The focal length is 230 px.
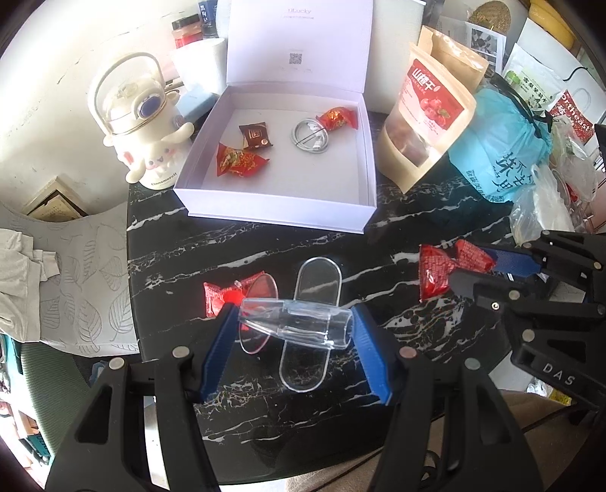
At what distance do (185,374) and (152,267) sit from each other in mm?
234

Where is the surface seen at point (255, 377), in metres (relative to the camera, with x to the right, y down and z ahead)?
(-0.041, 0.139, 0.209)

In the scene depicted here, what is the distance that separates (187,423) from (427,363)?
78 millimetres

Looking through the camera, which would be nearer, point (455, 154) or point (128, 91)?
point (128, 91)

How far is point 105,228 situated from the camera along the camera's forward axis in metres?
0.564

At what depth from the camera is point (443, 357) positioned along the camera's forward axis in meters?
0.213

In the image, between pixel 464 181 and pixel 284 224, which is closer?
pixel 284 224

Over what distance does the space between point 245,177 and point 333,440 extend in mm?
336

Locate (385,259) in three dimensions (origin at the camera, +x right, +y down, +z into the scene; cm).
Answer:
(10.6, 1.9, 25.8)

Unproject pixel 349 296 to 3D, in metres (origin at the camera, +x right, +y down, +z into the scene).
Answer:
(0.059, 0.058, 0.242)

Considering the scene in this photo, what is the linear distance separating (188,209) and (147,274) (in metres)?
0.098

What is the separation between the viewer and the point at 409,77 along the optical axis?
205 mm

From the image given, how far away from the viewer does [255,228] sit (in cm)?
27.0

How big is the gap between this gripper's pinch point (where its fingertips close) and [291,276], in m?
0.119

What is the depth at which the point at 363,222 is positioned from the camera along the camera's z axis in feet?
0.814

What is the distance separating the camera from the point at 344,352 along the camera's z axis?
22.0 centimetres

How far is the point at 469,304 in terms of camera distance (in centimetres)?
23.6

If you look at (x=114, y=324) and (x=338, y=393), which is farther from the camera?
(x=114, y=324)

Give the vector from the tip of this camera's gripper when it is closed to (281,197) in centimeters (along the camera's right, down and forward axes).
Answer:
(-1.2, -7.8, 8.9)

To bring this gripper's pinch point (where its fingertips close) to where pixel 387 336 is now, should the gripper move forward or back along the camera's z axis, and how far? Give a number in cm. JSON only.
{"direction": "back", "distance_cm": 4.6}

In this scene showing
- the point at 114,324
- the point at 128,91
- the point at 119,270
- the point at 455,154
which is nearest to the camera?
the point at 128,91

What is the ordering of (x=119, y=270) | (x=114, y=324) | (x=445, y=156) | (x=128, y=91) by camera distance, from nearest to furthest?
(x=128, y=91), (x=445, y=156), (x=114, y=324), (x=119, y=270)

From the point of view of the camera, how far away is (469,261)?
117mm

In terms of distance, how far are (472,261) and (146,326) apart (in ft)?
1.049

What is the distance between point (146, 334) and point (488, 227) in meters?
0.508

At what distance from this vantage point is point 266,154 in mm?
307

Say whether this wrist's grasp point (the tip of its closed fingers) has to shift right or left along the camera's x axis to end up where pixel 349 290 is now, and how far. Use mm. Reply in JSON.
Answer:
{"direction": "right", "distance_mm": 59}
